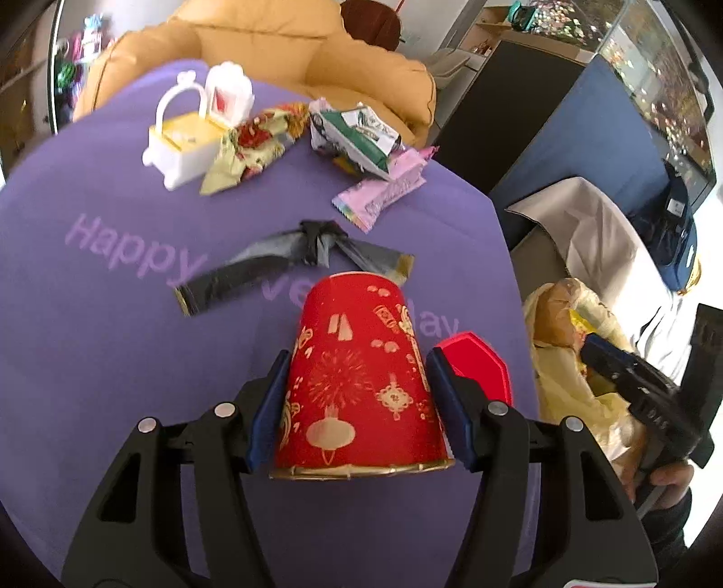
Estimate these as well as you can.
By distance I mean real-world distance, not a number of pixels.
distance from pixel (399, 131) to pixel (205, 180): 17.6 in
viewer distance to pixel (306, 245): 6.3 in
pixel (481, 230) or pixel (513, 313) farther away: Pixel (481, 230)
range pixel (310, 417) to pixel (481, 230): 12.1 in
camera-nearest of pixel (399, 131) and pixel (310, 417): Pixel (310, 417)
